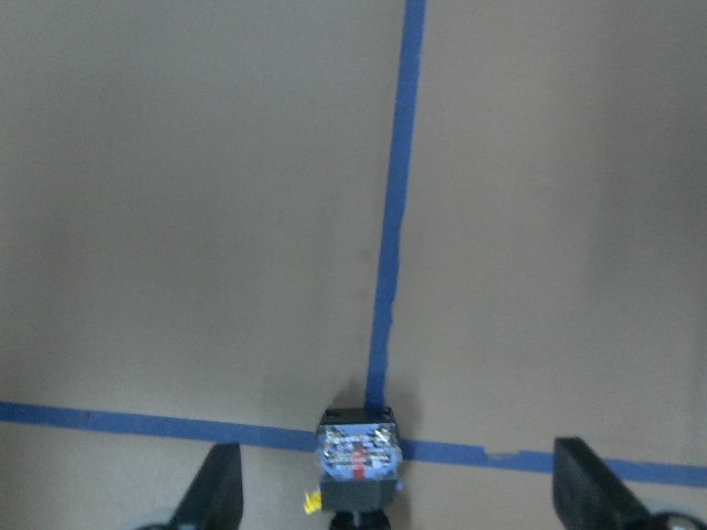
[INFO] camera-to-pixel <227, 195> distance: 243 mm
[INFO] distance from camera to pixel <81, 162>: 246 mm
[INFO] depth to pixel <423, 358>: 241 mm
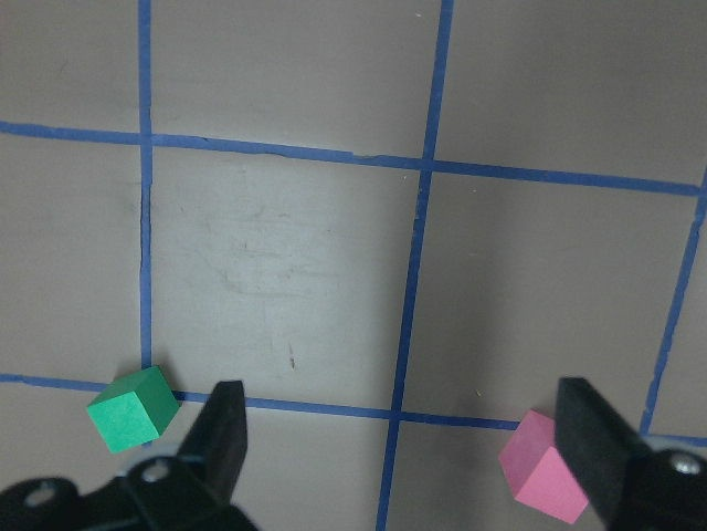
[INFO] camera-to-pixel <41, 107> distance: 431 mm
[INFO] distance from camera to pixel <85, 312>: 474 mm
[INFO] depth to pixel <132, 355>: 484 mm
